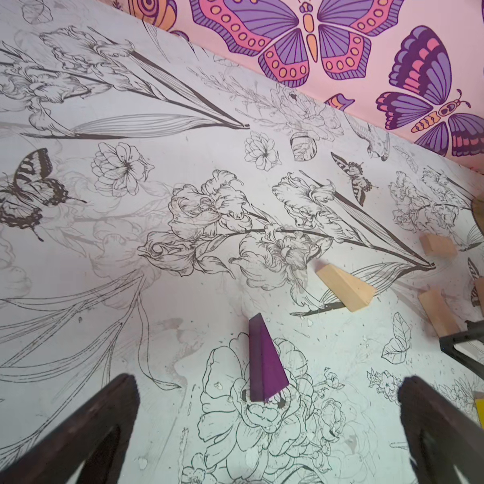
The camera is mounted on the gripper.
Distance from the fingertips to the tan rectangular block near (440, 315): 0.365 m.
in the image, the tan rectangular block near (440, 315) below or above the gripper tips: Above.
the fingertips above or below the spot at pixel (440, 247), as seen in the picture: Below.
